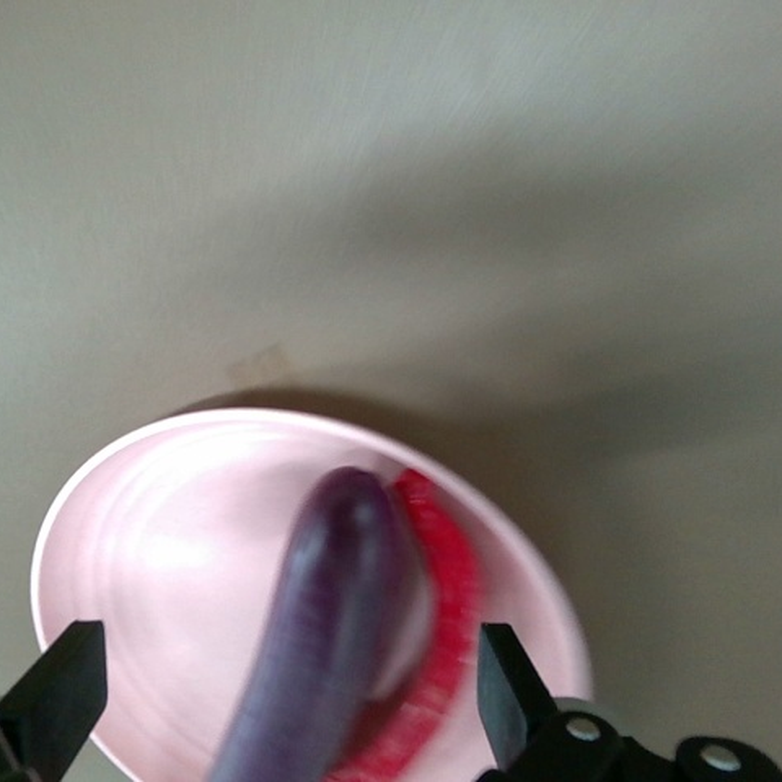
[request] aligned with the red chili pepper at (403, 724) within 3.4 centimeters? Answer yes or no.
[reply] No.
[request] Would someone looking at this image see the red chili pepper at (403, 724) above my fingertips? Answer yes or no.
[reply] No.
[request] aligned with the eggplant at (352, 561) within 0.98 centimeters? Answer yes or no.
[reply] No.
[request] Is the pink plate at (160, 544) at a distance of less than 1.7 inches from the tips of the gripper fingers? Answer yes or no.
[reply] No.
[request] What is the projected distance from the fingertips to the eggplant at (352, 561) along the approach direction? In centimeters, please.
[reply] 1.8 centimeters.
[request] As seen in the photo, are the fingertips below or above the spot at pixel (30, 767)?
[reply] The fingertips appear above the spot at pixel (30, 767) in the photo.
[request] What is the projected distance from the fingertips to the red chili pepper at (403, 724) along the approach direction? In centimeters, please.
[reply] 4.7 centimeters along the approach axis.
